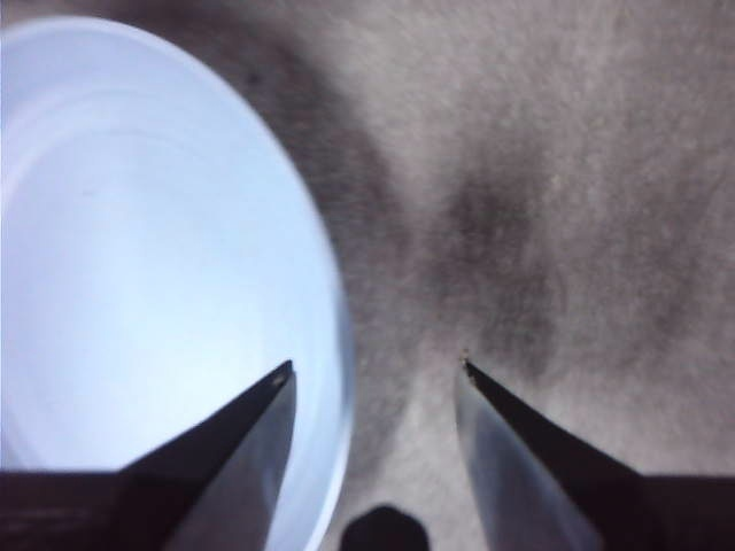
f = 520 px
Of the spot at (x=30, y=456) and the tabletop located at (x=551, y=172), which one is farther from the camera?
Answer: The spot at (x=30, y=456).
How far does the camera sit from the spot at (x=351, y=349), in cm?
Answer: 15.6 cm.
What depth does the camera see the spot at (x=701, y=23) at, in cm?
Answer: 11.8 cm.
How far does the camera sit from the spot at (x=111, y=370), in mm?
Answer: 184 mm.
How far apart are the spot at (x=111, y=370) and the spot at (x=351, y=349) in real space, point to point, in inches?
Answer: 3.6 in.
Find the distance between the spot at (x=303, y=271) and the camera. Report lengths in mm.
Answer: 157 mm.
